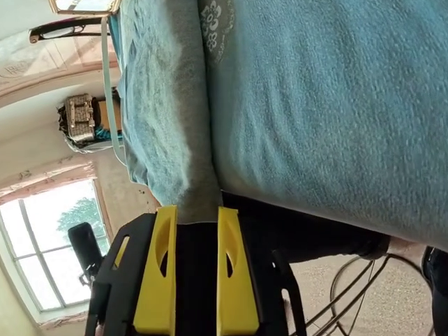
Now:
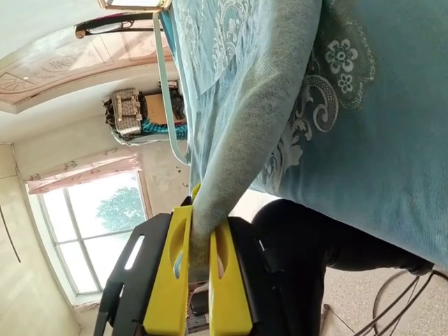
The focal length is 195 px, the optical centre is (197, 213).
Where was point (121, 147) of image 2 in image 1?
[75, 155]
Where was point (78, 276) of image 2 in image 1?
[40, 292]
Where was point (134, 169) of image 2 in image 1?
[89, 177]
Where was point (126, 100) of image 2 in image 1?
[79, 106]
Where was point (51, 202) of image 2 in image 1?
[8, 215]
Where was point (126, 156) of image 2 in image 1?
[81, 164]
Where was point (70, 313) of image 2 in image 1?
[35, 331]
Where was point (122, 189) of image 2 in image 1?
[82, 200]
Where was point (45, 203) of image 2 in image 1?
[2, 216]
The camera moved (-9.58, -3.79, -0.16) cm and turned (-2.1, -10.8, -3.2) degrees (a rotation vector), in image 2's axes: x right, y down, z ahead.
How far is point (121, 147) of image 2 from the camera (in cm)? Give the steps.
Match in image 1: (75, 155)
Lens distortion: too large to triangulate
Depth ≈ 290.0 cm
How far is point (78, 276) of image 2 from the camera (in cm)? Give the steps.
Match in image 1: (40, 292)
Lens distortion: too large to triangulate
Depth ≈ 374.0 cm
